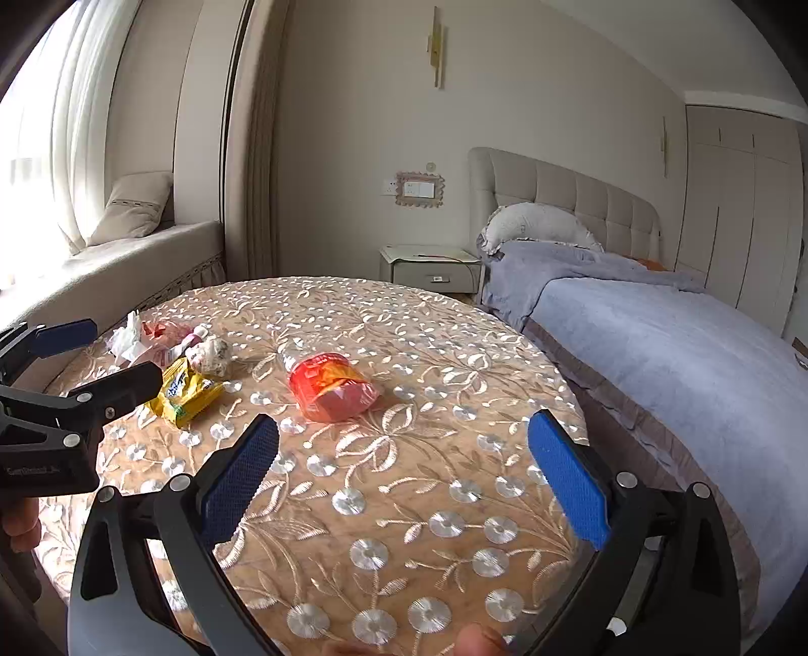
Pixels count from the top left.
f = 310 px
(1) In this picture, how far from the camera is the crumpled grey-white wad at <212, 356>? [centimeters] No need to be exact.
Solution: 31
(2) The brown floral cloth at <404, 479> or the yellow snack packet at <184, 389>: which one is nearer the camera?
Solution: brown floral cloth
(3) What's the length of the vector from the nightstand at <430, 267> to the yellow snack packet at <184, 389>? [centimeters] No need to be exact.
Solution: 127
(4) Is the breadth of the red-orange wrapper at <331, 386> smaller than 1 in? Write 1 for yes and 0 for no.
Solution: 0
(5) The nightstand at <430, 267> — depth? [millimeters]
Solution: 1434
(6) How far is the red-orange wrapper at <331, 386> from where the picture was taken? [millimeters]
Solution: 262
